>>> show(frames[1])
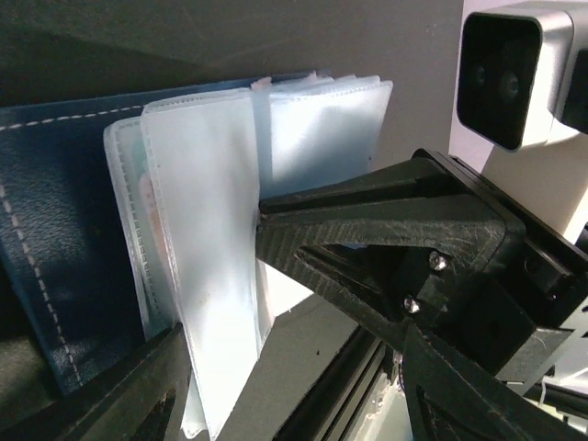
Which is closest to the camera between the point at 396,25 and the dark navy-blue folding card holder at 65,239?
Looking at the point at 396,25 and the dark navy-blue folding card holder at 65,239, the camera sits closer to the dark navy-blue folding card holder at 65,239.
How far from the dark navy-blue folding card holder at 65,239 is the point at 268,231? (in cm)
The estimated distance from the dark navy-blue folding card holder at 65,239 to the point at 268,231 is 6.0 cm.
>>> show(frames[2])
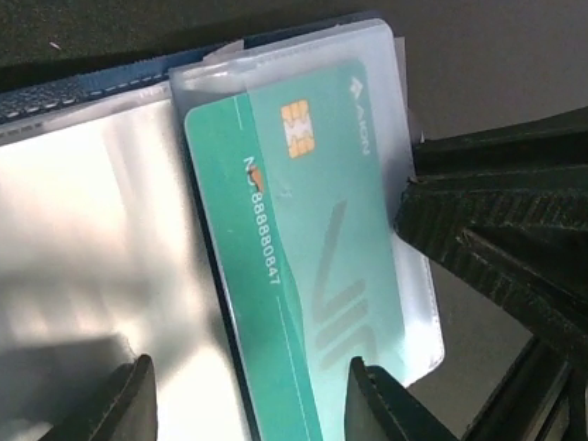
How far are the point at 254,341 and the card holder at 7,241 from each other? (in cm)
The direct distance between the point at 254,341 and the card holder at 7,241 works out to 5.2 cm.
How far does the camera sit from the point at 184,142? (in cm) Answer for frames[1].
The range from the camera to the point at 184,142 is 8.9 cm.
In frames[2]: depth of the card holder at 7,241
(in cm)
The distance from the camera to the card holder at 7,241 is 7.4 cm.
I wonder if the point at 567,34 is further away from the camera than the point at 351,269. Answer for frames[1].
no
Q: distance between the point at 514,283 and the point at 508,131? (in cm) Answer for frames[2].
A straight line from the point at 514,283 to the point at 508,131 would be 3.8 cm long.
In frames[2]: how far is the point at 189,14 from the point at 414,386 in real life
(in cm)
The real-world distance between the point at 414,386 and the point at 189,14 is approximately 14.0 cm.
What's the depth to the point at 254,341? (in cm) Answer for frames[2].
The distance from the camera to the point at 254,341 is 10.9 cm.
